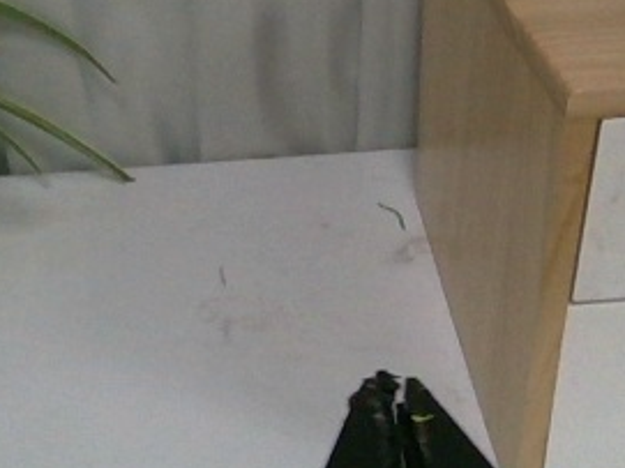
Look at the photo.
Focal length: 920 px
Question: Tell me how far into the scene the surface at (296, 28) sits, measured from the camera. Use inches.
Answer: The surface at (296, 28) sits 23.7 inches from the camera.

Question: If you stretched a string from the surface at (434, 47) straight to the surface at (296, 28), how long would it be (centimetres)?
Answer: The surface at (434, 47) and the surface at (296, 28) are 11.5 centimetres apart.

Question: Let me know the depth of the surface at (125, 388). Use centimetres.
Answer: The surface at (125, 388) has a depth from the camera of 48.4 centimetres.

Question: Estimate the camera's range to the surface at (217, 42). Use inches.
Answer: From the viewpoint of this photo, the surface at (217, 42) is 23.7 inches away.

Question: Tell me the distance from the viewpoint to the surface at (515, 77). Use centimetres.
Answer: The surface at (515, 77) sits 36.2 centimetres from the camera.

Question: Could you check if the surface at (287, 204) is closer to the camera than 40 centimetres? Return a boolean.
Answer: false

